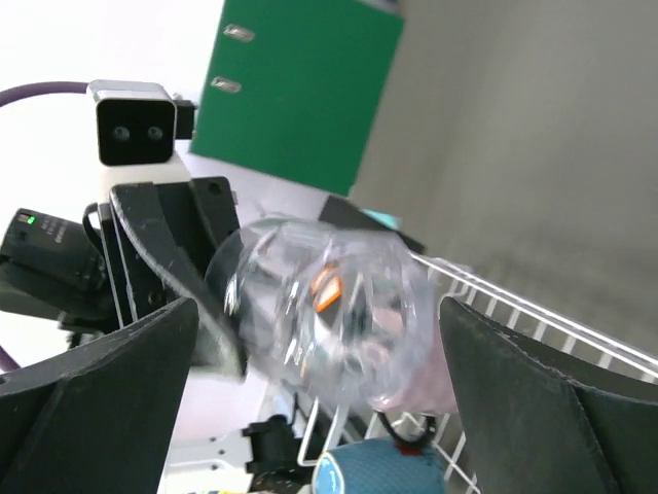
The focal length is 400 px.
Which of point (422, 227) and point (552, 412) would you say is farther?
point (422, 227)

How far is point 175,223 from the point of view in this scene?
225 mm

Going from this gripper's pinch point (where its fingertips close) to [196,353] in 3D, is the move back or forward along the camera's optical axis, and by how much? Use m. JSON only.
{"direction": "forward", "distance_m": 0.035}

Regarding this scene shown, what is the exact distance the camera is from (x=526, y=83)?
16.89 inches

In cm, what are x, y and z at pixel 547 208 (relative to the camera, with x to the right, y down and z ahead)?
(20.9, -4.0, 38.2)

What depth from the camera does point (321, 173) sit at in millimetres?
704

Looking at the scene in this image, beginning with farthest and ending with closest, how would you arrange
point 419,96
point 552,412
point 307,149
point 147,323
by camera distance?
point 307,149 > point 419,96 > point 147,323 > point 552,412

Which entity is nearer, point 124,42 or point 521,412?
point 521,412

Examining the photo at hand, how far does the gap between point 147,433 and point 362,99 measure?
66.8cm

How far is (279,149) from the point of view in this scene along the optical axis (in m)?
0.670

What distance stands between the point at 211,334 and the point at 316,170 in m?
0.558

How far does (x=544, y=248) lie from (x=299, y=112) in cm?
44.2

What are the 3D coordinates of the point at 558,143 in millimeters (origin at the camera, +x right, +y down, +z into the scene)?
(221, -103, 384)

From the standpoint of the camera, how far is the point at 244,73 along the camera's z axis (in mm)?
620

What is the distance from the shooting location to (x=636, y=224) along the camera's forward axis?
31.3 cm

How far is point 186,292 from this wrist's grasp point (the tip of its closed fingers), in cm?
6.5

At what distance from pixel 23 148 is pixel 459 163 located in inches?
25.87

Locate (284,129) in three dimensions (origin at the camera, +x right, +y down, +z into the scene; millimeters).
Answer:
(-74, -199, 663)

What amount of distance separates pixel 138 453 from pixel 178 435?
872 millimetres

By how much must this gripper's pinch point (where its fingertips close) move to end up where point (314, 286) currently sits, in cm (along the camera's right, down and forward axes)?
(-0.2, -0.7, 0.1)

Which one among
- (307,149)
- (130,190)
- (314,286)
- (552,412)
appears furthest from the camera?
(307,149)

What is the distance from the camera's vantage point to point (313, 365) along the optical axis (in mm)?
138

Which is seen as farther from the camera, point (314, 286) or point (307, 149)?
point (307, 149)

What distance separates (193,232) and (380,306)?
0.132 m

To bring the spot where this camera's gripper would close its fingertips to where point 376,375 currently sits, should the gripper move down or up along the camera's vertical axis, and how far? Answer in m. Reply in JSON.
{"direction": "down", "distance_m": 0.023}

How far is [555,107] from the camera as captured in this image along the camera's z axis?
1.294 ft

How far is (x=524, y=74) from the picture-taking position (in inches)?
17.09
